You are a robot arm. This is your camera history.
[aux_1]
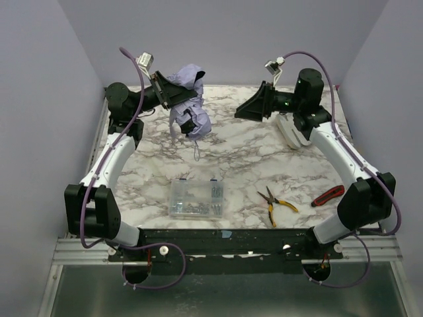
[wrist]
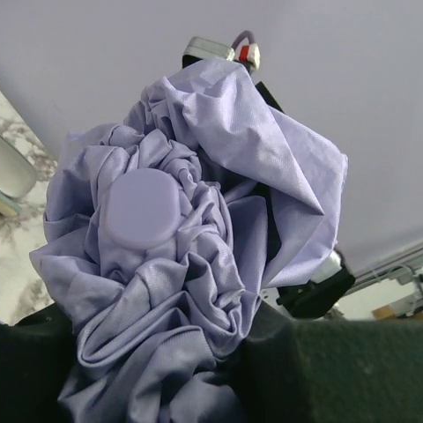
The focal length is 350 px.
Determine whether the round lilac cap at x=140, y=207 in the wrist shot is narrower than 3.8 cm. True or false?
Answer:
True
